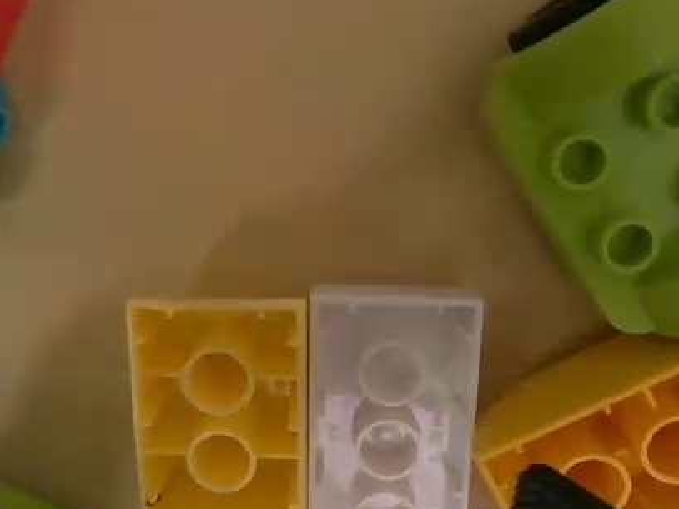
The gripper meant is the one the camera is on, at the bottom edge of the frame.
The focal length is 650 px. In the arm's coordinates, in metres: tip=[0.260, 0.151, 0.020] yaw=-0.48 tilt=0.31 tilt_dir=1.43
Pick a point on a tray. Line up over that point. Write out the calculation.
Tray: pixel (272, 64)
Spot straight below the gripper: (272, 422)
Error right in the picture ≈ -0.001 m
Error up in the picture ≈ 0.068 m
Picture right, in the arm's axes = (cos(yaw), sin(yaw)) = (cos(-0.48), sin(-0.48)) = (0.887, -0.462)
Picture up, in the arm's axes = (-sin(yaw), cos(yaw)) = (0.462, 0.887)
Move = error right × picture right + error up × picture up = -0.001 × (0.887, -0.462) + 0.068 × (0.462, 0.887) = (0.031, 0.061) m
Target = tip + move = (0.260, 0.151) + (0.031, 0.061) = (0.291, 0.212) m
Length of the move = √(0.031² + 0.061²) = 0.068 m
Already lined up (within 0.02 m)? 0.068 ≥ 0.02, so no
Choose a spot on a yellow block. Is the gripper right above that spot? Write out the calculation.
Yellow block: pixel (174, 439)
Spot straight below the gripper: (272, 422)
Error right in the picture ≈ -0.020 m
Error up in the picture ≈ -0.003 m
Picture right, in the arm's axes = (cos(yaw), sin(yaw)) = (cos(-0.48), sin(-0.48)) = (0.887, -0.462)
Picture up, in the arm's axes = (-sin(yaw), cos(yaw)) = (0.462, 0.887)
Move = error right × picture right + error up × picture up = -0.020 × (0.887, -0.462) + (-0.003) × (0.462, 0.887) = (-0.019, 0.007) m
Target = tip + move = (0.260, 0.151) + (-0.019, 0.007) = (0.241, 0.158) m
Length of the move = √((-0.019)² + 0.007²) = 0.02025 m
Lined up (within 0.02 m)? 0.02025 ≥ 0.02, so no
